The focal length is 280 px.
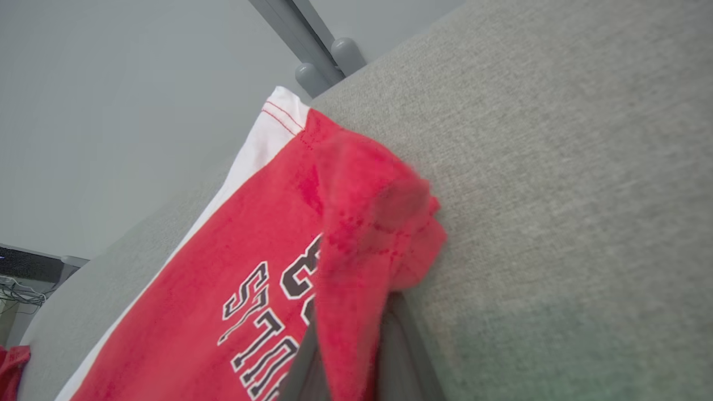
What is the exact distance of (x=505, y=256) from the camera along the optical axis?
7.6 centimetres

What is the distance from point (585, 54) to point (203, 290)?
0.170 meters

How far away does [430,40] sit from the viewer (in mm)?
148

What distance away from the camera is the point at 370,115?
0.140 metres

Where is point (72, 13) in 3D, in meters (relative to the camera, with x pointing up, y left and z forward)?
(0.238, 0.361, 0.353)

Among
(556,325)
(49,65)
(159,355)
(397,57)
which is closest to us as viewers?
(556,325)

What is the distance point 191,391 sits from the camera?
92 mm

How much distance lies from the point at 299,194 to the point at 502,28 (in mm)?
111

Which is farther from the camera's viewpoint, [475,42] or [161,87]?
[161,87]

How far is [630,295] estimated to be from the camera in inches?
2.29

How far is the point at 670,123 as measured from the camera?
7.0cm

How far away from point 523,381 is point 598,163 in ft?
0.199

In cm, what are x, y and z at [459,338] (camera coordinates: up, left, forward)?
(-3.7, -2.8, 7.2)

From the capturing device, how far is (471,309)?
0.074 m

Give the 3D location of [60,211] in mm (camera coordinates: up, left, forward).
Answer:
(-26, 710, 646)

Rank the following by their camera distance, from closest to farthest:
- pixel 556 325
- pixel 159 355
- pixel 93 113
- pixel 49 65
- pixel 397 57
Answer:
pixel 556 325 → pixel 159 355 → pixel 397 57 → pixel 49 65 → pixel 93 113

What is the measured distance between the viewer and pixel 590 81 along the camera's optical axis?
88 millimetres

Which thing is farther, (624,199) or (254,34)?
(254,34)

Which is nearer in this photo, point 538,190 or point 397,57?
point 538,190

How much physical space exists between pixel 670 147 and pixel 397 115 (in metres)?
0.089

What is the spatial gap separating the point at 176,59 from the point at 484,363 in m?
0.529

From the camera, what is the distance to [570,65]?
95 millimetres

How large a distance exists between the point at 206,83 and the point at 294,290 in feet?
1.567
